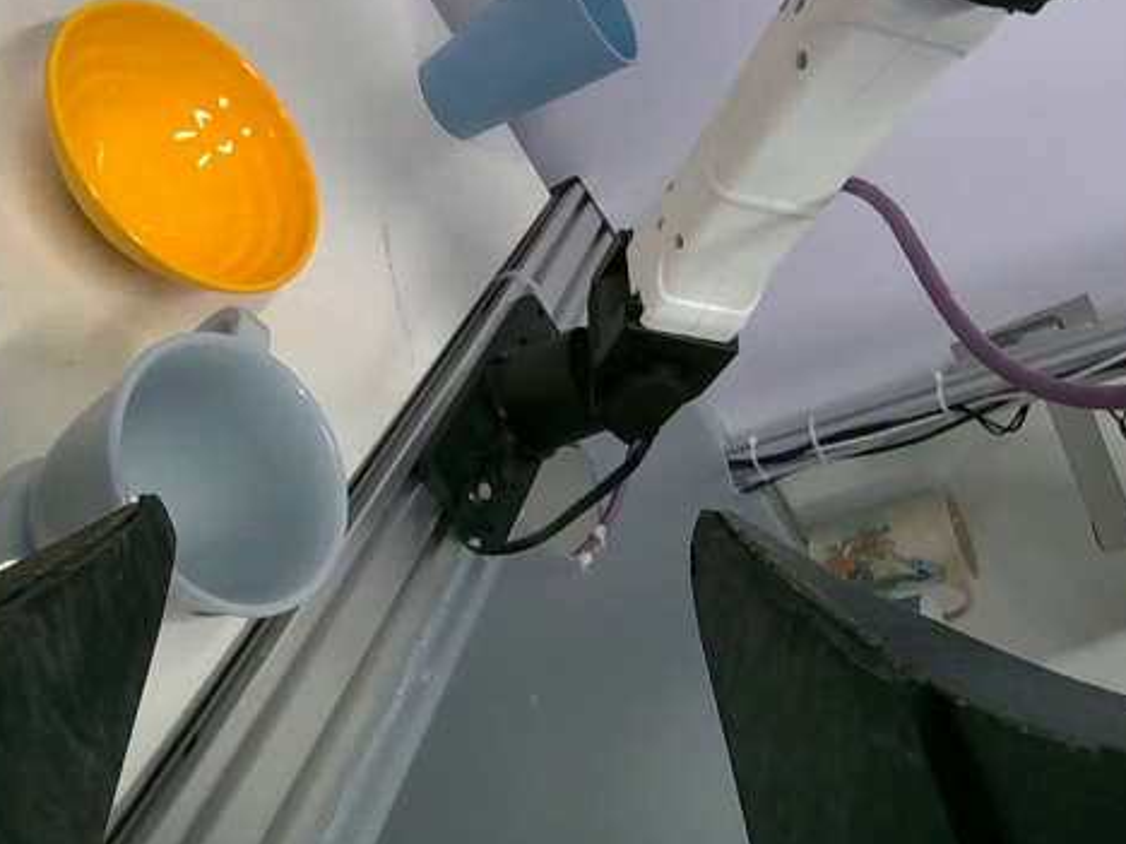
(1) If this picture were projected onto a screen, which side would the orange bowl at (184, 159) be on for the audience in front: left or right?
Solution: Left.
(2) If you stood behind the camera looking the way it points, which hand would be on the side of the orange bowl at (184, 159): right or left?
Solution: Left.
